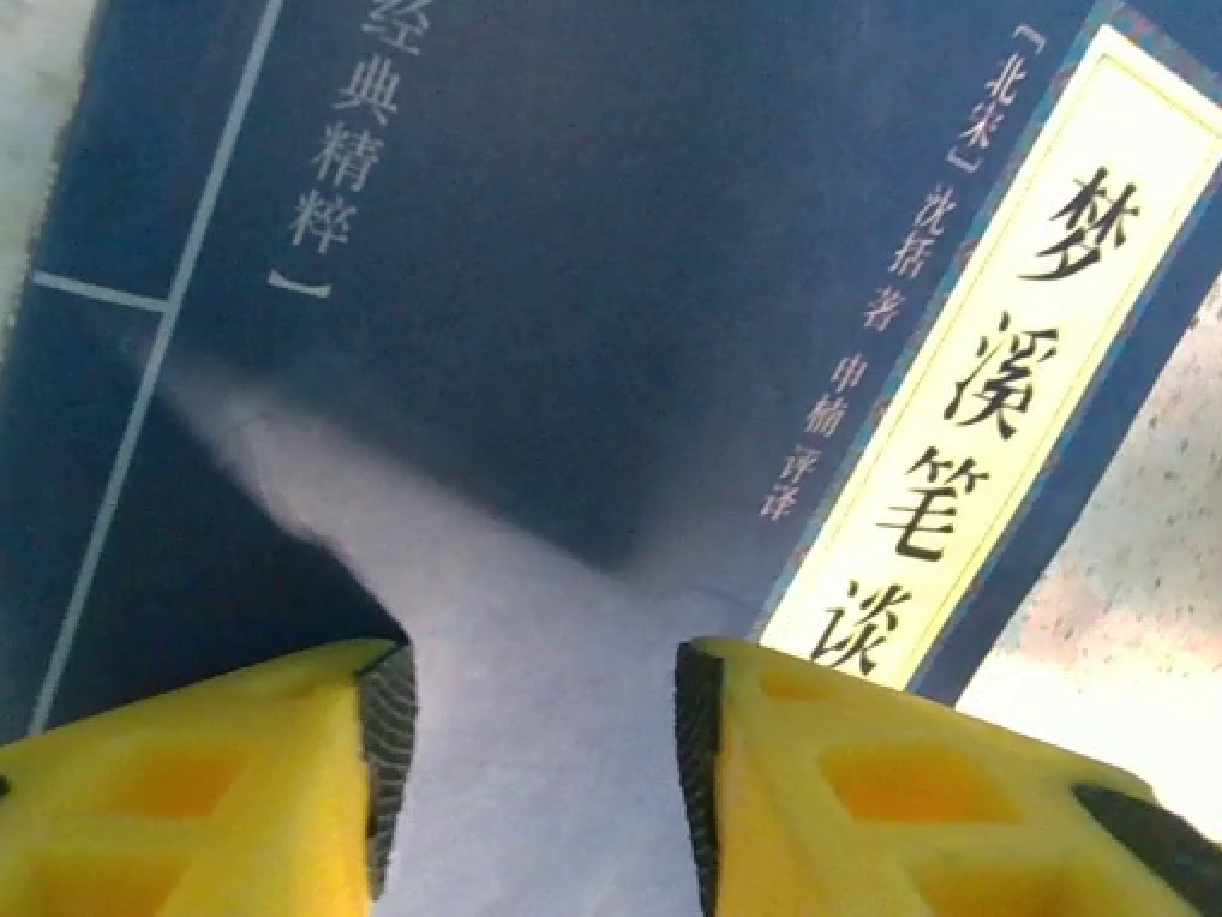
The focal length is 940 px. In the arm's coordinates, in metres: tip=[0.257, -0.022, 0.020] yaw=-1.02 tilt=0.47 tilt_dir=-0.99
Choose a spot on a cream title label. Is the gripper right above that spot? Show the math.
Cream title label: at (1028, 368)
Where the gripper would land: (492, 619)
Gap right in the image ≈ 0.077 m
Gap up in the image ≈ 0.013 m
Image right, in the arm's axes = (cos(yaw), sin(yaw)) = (cos(-1.02), sin(-1.02)) = (0.523, -0.852)
Image up, in the arm's axes = (-sin(yaw), cos(yaw)) = (0.852, 0.523)
Move = gap right × image right + gap up × image up = 0.077 × (0.523, -0.852) + 0.013 × (0.852, 0.523) = (0.051, -0.059) m
Goal = tip + move = (0.257, -0.022) + (0.051, -0.059) = (0.308, -0.081) m
Distance to move = √(0.051² + (-0.059)²) = 0.078 m
Lined up (within 0.02 m)? 0.078 ≥ 0.02, so no
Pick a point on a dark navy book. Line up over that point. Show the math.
Dark navy book: at (594, 126)
Where the gripper would land: (492, 619)
Gap right in the image ≈ 0.011 m
Gap up in the image ≈ 0.053 m
Image right, in the arm's axes = (cos(yaw), sin(yaw)) = (cos(-1.02), sin(-1.02)) = (0.523, -0.852)
Image up, in the arm's axes = (-sin(yaw), cos(yaw)) = (0.852, 0.523)
Move = gap right × image right + gap up × image up = 0.011 × (0.523, -0.852) + 0.053 × (0.852, 0.523) = (0.051, 0.018) m
Goal = tip + move = (0.257, -0.022) + (0.051, 0.018) = (0.308, -0.004) m
Distance to move = √(0.051² + 0.018²) = 0.054 m
Already lined up (within 0.02 m)? 0.054 ≥ 0.02, so no
